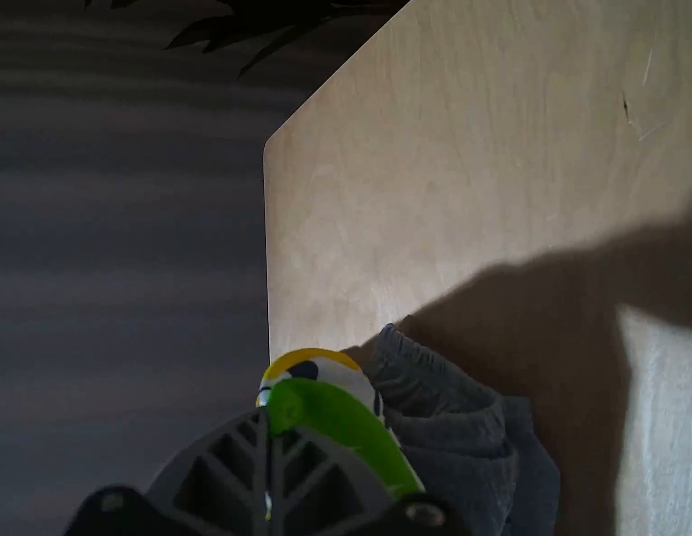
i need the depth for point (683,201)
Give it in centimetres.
15.3
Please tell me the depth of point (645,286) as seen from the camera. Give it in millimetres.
166
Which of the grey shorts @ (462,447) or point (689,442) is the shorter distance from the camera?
point (689,442)
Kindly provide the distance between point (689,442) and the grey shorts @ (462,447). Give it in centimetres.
8.5
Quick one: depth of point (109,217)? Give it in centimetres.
87.1
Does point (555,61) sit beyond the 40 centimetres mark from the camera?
No.
